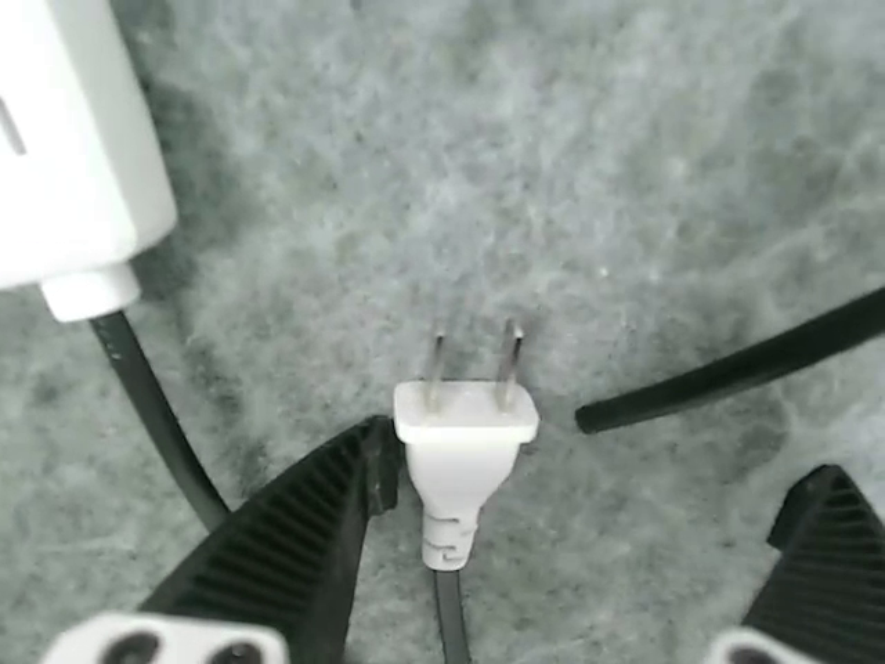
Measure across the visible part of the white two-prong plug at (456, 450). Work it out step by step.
Real size ~ 2.3 cm
Edge pixels: (407, 460), (536, 434)
Size in pixels = sqrt((536 - 407)**2 + (460 - 434)**2) = 132 px
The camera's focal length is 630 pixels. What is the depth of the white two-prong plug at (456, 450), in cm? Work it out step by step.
Depth = focal length * real size / size in pixels = 630 * 2.3 / 132 = 11.0 cm
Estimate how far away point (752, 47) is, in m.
0.10
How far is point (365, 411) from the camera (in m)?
0.12
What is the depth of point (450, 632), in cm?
13.8
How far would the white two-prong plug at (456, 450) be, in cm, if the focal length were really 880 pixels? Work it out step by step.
Depth = focal length * real size / size in pixels = 880 * 2.3 / 132 = 15.3 cm
